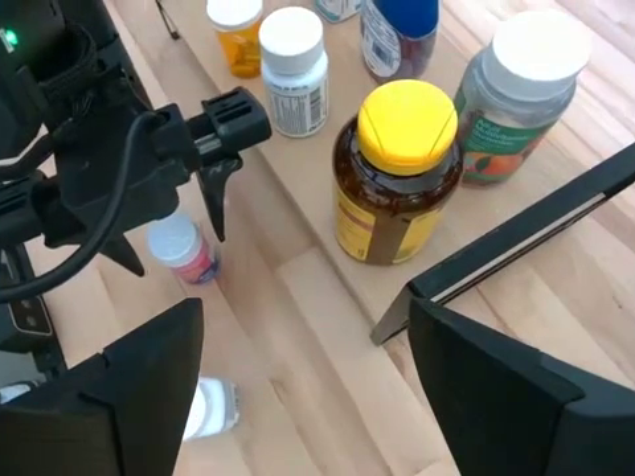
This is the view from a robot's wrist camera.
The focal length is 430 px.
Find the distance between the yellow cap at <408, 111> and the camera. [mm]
208
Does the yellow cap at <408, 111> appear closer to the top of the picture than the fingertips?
yes
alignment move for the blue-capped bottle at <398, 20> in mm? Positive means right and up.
+80, +97
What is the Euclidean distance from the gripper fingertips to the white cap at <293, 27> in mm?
244
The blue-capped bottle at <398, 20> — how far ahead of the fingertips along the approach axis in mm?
245
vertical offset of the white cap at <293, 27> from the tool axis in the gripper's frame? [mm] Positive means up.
+90
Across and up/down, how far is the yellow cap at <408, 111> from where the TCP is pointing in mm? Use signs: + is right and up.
+56, +42
